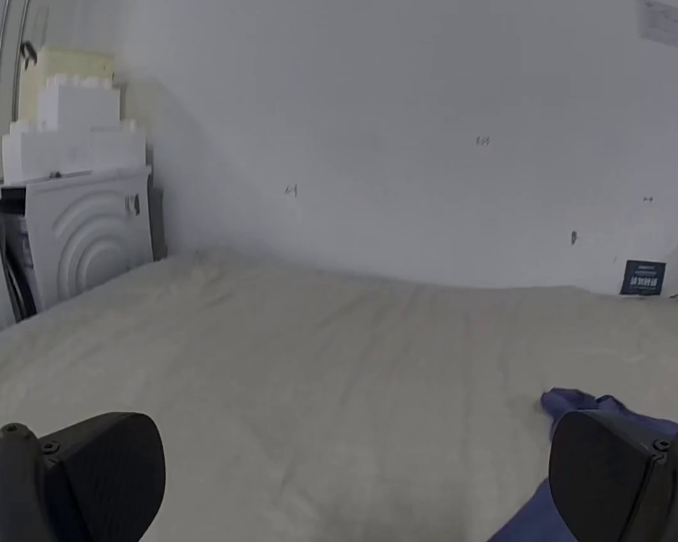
1. Determine the distance from the surface at <133, 349> to the surface at <298, 136>.
34 inches
2. Which is the closer of the two, the surface at <647, 313> or the surface at <344, 163>?
the surface at <647, 313>
3. How much farther off is the surface at <298, 136> than the surface at <133, 349>?
20 inches
4. What distance is the surface at <530, 361> from the camera at?
26 inches
5. depth from camera for the surface at <577, 299>
37 inches
6. the camera and the surface at <48, 263> less than 18 inches apart? Write 1 for yes and 0 for no.
0
7. Could you tell me how far apart the surface at <647, 313> and the surface at <530, 361> really are?
21 inches
